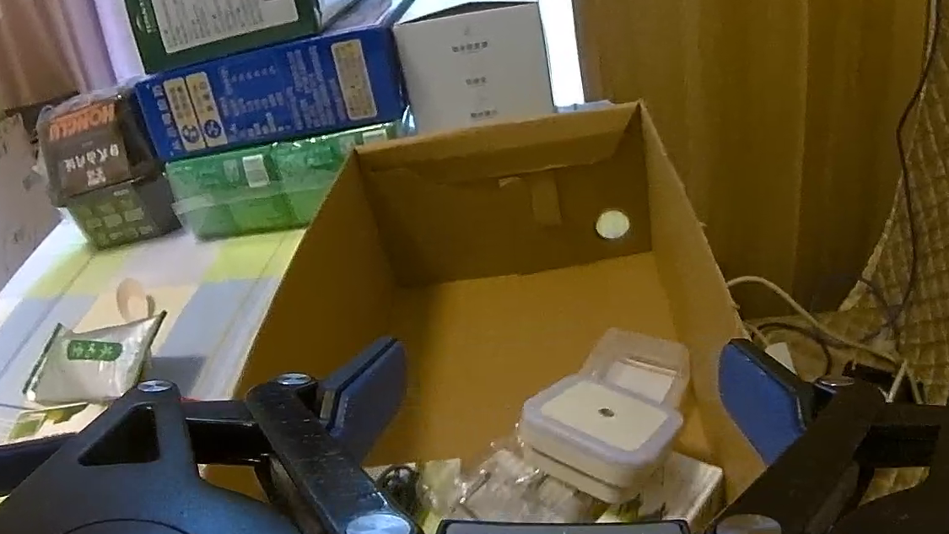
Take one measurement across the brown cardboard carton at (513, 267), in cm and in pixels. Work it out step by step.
Physical size ≈ 21.4 cm
Edges: (498, 437), (527, 121)
Size in the image = √((527 − 498)² + (437 − 121)²) = 317 px
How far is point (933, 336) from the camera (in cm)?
71.2
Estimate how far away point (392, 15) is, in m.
0.559
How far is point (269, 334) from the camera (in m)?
0.282
